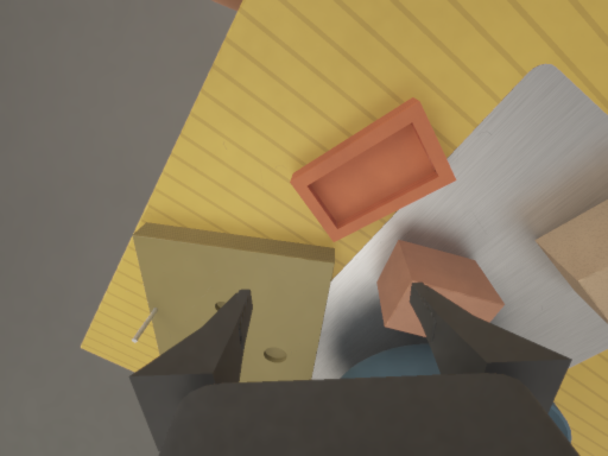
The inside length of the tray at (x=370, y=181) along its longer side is 8 centimeters.
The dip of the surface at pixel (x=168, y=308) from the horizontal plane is 0 deg.
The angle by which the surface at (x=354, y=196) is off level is 0 deg.
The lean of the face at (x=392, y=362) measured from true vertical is 18 deg.
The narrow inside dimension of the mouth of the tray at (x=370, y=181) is 4 centimeters.
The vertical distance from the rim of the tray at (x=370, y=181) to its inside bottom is 1 centimeter.
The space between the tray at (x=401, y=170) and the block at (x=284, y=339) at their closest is 2 centimeters.
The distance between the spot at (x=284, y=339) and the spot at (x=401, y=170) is 19 centimeters.
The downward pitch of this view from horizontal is 59 deg.
